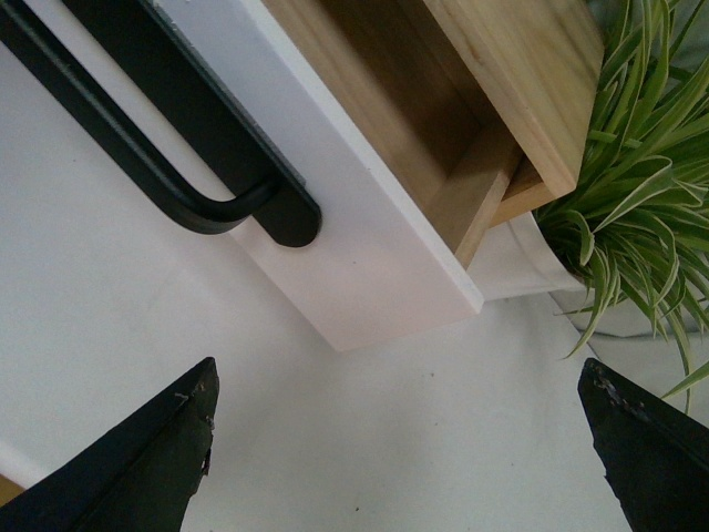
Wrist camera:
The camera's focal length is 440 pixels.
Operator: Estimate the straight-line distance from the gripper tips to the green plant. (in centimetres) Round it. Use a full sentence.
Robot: The gap between the jaw tips and the green plant is about 33 cm.
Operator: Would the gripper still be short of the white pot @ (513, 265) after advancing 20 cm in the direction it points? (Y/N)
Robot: Y
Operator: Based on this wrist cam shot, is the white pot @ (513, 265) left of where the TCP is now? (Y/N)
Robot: N
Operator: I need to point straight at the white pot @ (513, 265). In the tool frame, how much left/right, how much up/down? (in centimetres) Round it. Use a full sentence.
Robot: The gripper should go 13 cm to the right and 12 cm down.
